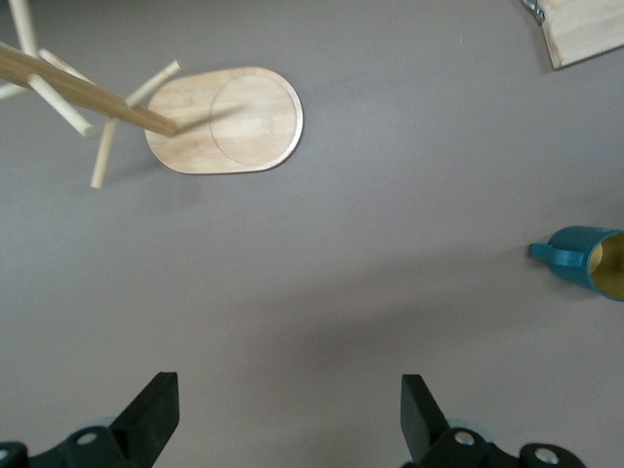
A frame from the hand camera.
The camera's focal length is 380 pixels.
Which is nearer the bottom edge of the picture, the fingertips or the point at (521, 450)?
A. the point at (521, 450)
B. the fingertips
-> A. the point at (521, 450)
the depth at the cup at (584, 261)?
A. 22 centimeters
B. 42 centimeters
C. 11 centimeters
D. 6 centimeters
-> B. 42 centimeters
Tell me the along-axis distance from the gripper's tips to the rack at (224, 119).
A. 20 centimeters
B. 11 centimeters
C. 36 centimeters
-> C. 36 centimeters
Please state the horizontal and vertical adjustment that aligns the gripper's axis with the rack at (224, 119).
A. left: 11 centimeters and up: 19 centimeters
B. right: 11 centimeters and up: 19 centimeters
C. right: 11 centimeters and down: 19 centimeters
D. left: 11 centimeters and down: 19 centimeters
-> A. left: 11 centimeters and up: 19 centimeters
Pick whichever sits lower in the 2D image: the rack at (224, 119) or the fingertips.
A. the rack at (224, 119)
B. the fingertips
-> B. the fingertips
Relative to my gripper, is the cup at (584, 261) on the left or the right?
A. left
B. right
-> B. right
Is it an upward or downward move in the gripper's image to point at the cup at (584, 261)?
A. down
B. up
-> B. up
